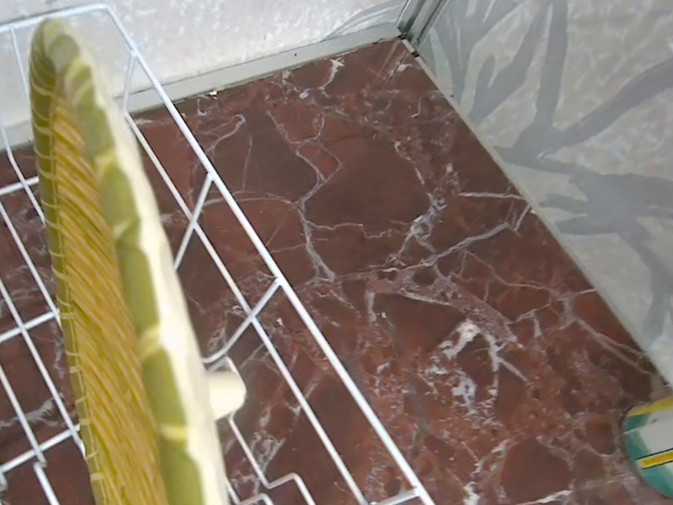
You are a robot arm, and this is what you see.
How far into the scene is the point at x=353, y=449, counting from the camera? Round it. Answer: Depth: 42 cm.
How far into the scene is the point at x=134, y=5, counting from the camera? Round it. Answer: Depth: 47 cm.
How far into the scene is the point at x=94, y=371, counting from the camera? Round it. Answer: Depth: 15 cm.
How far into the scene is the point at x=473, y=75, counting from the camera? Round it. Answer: Depth: 75 cm.
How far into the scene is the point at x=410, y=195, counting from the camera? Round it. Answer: Depth: 59 cm.
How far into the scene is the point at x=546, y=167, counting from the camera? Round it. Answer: Depth: 71 cm.
